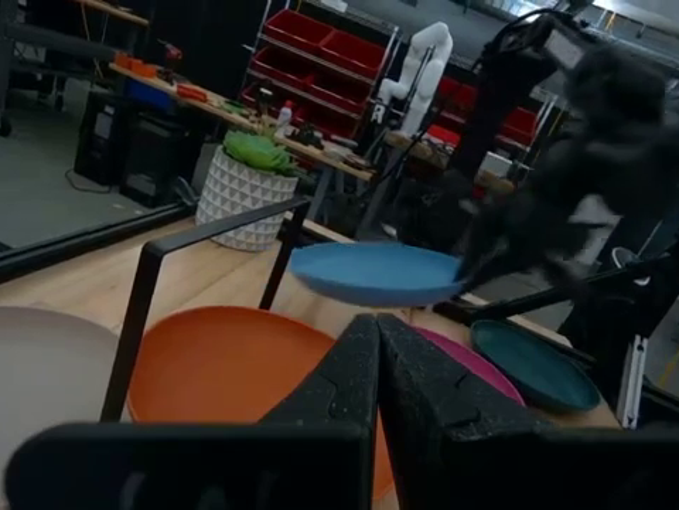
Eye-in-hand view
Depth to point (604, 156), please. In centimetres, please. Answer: Around 38.5 centimetres
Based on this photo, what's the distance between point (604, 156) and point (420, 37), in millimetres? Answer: Around 2186 millimetres
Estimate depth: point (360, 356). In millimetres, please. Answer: Around 81 millimetres
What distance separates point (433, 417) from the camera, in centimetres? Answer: Around 6.3 centimetres
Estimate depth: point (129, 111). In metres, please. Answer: Around 2.674 metres
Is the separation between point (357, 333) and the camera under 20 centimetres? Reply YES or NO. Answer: YES
